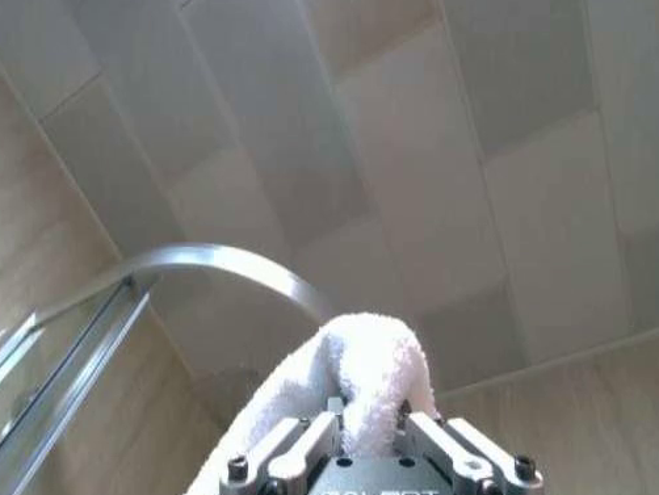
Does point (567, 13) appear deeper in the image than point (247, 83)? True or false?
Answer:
false
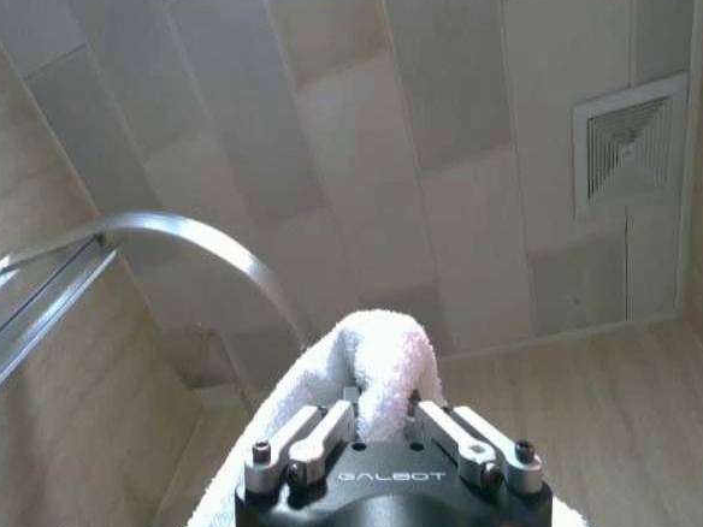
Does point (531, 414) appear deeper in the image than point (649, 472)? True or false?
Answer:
true
